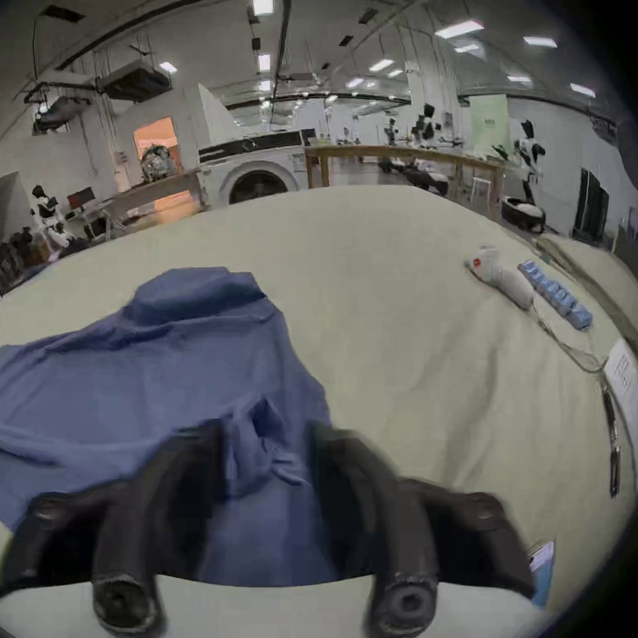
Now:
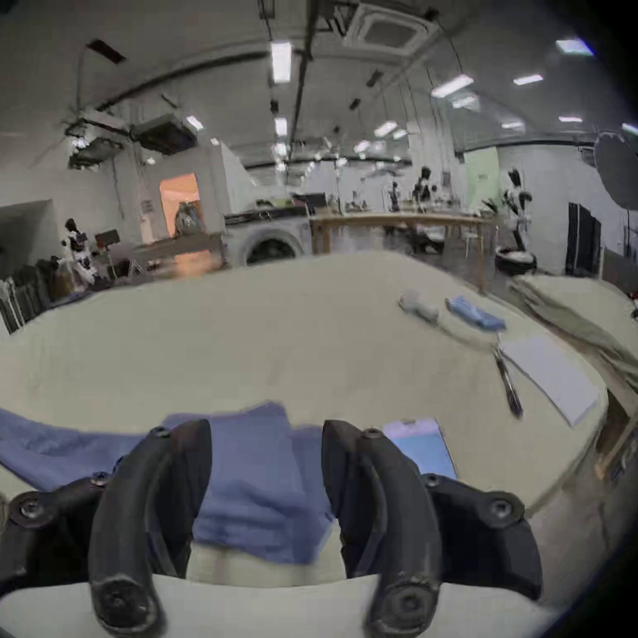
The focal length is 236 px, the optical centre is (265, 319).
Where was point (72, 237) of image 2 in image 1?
[41, 204]
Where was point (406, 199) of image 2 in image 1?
[403, 137]
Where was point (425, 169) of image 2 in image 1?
[428, 107]
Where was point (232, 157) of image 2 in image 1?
[211, 97]
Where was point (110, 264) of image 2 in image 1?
[86, 224]
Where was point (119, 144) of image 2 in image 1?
[86, 99]
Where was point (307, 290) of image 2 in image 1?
[317, 235]
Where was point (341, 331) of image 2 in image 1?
[403, 323]
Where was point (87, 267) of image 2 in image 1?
[60, 231]
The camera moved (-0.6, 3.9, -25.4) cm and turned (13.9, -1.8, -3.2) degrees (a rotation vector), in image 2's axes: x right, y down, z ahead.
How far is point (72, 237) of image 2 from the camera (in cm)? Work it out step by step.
In image 1: (41, 204)
Lens distortion: too large to triangulate
Depth by eye ≈ 291.8 cm
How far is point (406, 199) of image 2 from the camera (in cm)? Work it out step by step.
In image 1: (403, 137)
Lens distortion: too large to triangulate
Depth by eye ≈ 518.4 cm
